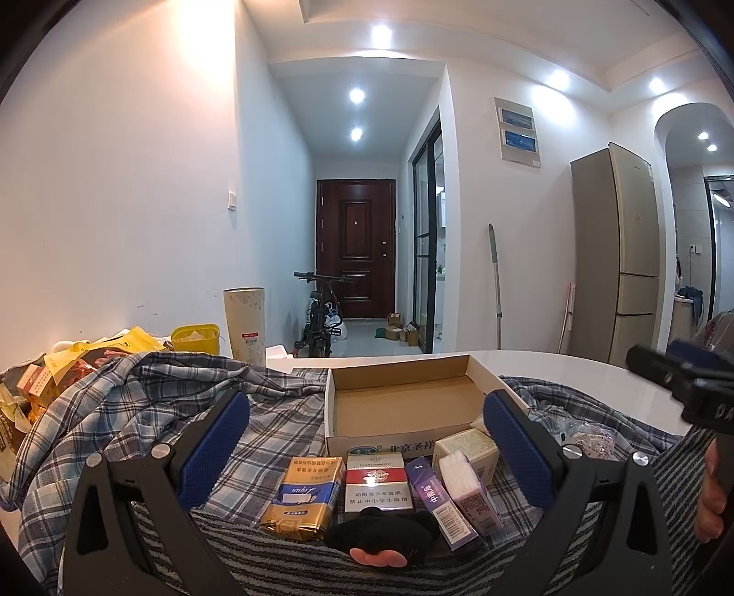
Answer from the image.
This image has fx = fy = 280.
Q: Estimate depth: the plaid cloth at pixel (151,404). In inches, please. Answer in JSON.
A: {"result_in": 11.2}
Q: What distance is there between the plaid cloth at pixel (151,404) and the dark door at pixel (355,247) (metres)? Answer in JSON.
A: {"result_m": 4.037}
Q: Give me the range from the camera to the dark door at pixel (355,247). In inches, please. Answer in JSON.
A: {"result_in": 164.4}
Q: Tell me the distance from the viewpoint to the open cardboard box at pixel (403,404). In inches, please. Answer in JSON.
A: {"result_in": 15.4}
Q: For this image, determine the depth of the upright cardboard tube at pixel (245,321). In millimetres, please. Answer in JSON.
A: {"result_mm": 483}
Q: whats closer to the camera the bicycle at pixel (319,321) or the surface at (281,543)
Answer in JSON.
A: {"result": "surface at (281,543)"}
